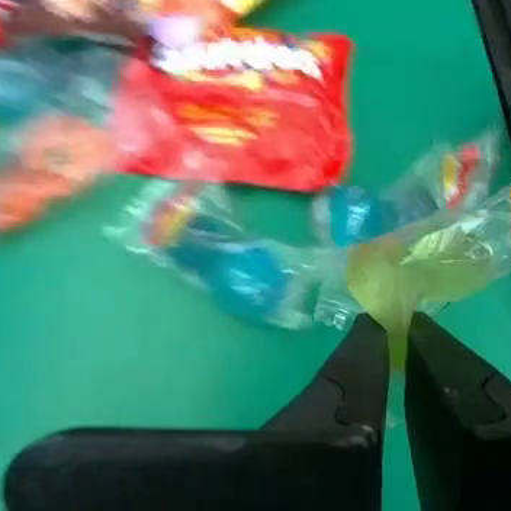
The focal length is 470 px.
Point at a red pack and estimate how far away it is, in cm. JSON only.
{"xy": [231, 103], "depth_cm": 16.0}
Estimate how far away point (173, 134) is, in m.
0.155
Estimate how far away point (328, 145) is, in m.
0.161
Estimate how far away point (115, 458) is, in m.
0.036
